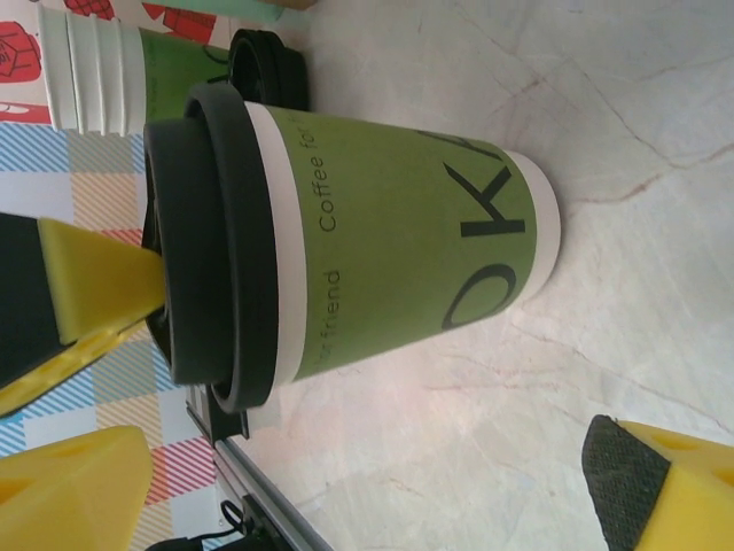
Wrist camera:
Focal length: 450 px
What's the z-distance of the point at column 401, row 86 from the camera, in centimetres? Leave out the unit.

22.3

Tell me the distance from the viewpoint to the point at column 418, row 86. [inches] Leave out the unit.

8.4

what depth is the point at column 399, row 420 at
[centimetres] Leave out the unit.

25.4

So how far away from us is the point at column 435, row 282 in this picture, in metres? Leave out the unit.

0.120

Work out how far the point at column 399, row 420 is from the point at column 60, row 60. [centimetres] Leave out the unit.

32.8

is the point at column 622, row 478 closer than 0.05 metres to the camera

no

